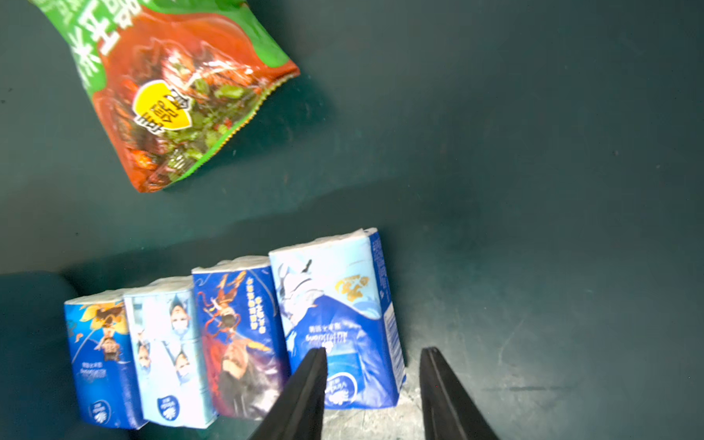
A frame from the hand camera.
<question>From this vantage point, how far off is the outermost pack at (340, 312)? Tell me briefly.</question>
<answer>12.0 centimetres or so.</answer>
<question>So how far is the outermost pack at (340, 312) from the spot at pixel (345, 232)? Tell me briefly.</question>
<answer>Approximately 4.3 centimetres.</answer>
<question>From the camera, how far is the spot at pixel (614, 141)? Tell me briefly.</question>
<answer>Roughly 10.9 centimetres.</answer>
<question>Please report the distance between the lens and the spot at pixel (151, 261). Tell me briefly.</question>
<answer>Roughly 19.3 centimetres from the viewpoint.</answer>
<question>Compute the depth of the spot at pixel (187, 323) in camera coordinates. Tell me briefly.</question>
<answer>Depth: 14.9 centimetres.</answer>
